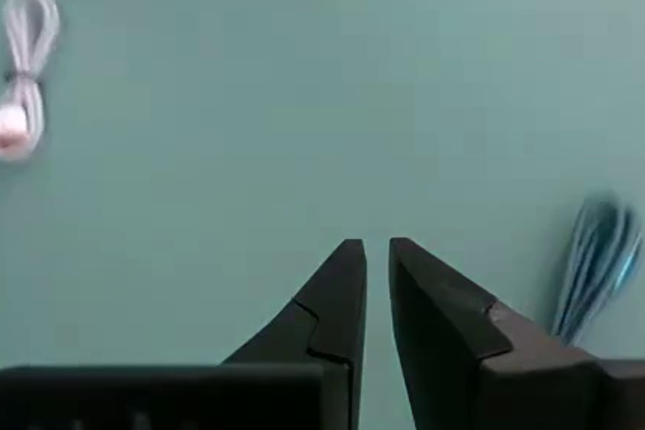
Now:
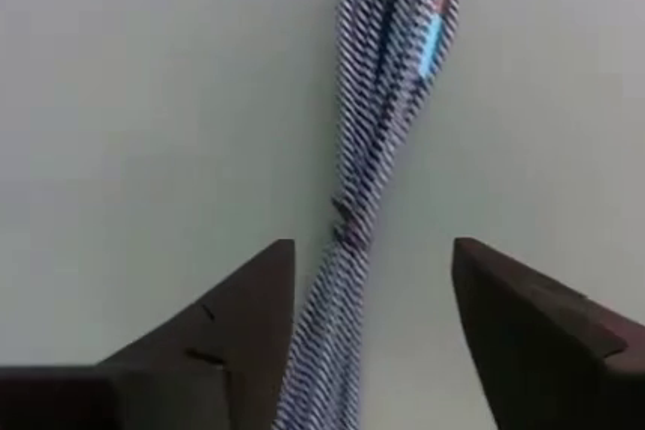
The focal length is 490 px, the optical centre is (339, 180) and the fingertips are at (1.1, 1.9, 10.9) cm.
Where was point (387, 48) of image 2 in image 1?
[596, 265]
